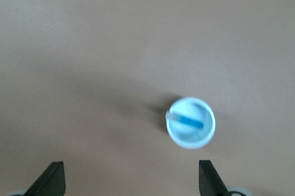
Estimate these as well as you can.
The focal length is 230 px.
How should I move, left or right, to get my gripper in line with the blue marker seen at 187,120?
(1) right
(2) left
1
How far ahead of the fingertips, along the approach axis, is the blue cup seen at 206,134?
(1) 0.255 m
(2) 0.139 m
1
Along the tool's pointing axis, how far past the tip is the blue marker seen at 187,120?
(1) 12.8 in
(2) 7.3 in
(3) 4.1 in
1
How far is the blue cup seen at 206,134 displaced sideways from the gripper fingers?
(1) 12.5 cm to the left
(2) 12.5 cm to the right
2
